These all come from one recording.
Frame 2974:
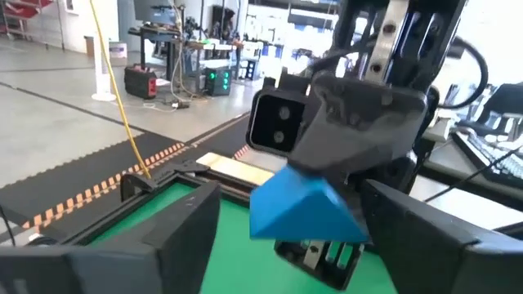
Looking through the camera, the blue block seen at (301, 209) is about 0.09 metres away.
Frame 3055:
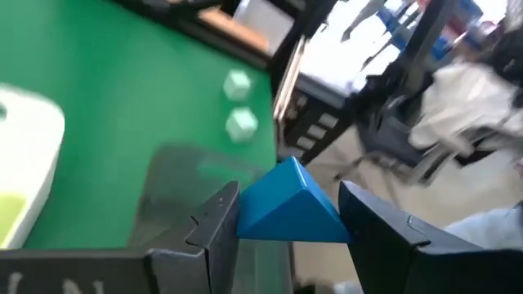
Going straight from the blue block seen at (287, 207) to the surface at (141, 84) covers 0.33 metres.
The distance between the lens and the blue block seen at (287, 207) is 0.09 metres.
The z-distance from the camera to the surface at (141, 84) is 0.35 metres.
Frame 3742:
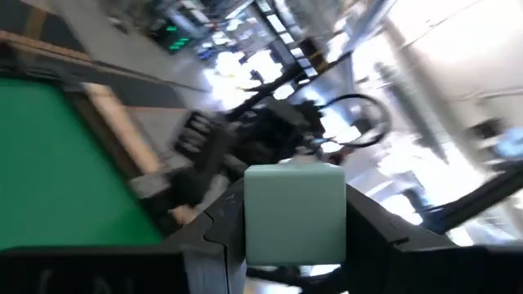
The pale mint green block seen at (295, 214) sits 0.08 metres from the camera.
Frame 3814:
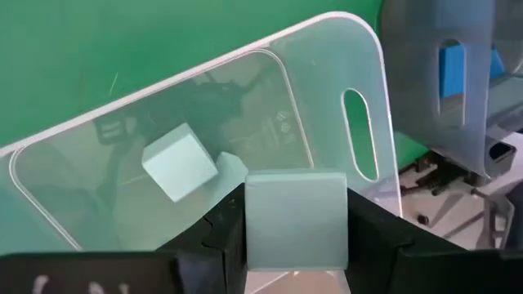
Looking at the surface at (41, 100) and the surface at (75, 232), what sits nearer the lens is the surface at (41, 100).
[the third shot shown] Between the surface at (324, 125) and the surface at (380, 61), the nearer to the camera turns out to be the surface at (324, 125).
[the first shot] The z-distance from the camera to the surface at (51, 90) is 3.60 metres.
